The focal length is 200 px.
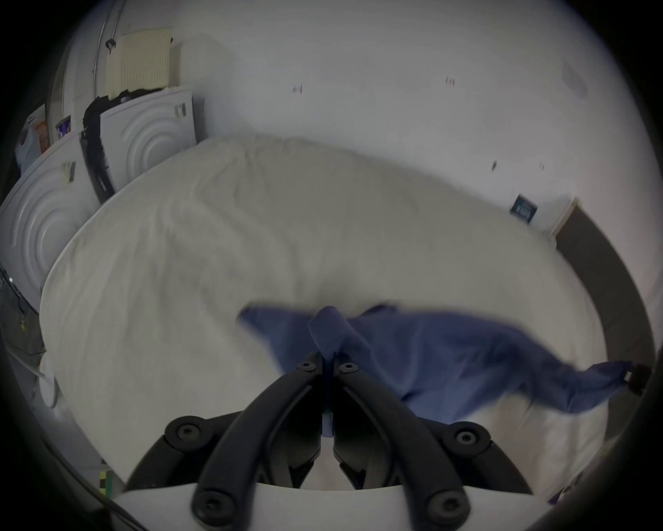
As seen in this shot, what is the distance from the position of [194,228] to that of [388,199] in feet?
1.47

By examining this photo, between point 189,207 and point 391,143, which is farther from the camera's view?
point 391,143

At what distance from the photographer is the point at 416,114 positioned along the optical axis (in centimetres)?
62.6

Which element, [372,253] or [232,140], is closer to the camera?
[372,253]

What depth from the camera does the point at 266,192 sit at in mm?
410

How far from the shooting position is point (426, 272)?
316mm

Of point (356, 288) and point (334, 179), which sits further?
point (334, 179)

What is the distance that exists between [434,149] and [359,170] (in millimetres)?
442

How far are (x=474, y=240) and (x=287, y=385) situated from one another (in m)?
0.55

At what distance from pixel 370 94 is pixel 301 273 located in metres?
0.84

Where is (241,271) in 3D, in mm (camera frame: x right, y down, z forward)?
(-127, 7, 260)

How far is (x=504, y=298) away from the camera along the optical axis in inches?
11.93

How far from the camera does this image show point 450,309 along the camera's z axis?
26.8 centimetres

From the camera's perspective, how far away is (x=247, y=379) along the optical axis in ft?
0.57

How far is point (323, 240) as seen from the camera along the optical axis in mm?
327

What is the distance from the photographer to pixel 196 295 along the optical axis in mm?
224

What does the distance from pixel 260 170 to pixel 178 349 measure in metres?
0.49

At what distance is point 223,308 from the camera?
22.0cm

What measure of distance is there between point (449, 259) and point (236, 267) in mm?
386

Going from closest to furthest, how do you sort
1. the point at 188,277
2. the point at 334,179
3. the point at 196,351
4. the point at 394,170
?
the point at 196,351
the point at 188,277
the point at 334,179
the point at 394,170

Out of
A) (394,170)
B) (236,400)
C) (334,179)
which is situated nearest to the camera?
(236,400)

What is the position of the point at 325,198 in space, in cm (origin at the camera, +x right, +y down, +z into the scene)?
(-1.4, -15.5, 42.7)

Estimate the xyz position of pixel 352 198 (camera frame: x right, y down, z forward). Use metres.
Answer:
(0.048, -0.160, 0.444)
